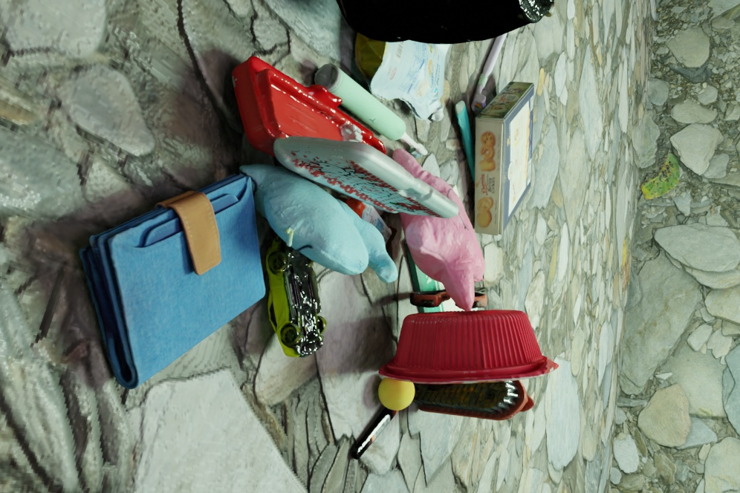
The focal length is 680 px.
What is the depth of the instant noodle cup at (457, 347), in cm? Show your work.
Opposite edges: (379, 373), (556, 364)
Actual size ≈ 19.1 cm
Apparent size = √((556 - 379)² + (373 - 364)²) = 177 px
Distance from the camera = focal length × actual size / apparent size = 680 × 19.1 / 177 = 73.4 cm
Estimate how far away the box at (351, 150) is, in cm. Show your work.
Opposite edges: (233, 71), (455, 216)
Actual size ≈ 22.0 cm
Apparent size = √((455 - 233)² + (216 - 71)²) = 265 px
Distance from the camera = focal length × actual size / apparent size = 680 × 22.0 / 265 = 56.5 cm
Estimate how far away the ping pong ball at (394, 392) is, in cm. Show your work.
Opposite edges: (377, 394), (415, 394)
Actual size ≈ 4.2 cm
Apparent size = 415 - 377 = 38 px
Distance from the camera = focal length × actual size / apparent size = 680 × 4.2 / 38 = 75.2 cm
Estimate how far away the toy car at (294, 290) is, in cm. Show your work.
Opposite edges: (276, 236), (302, 357)
Actual size ≈ 10.3 cm
Apparent size = √((302 - 276)² + (357 - 236)²) = 124 px
Distance from the camera = focal length × actual size / apparent size = 680 × 10.3 / 124 = 56.5 cm
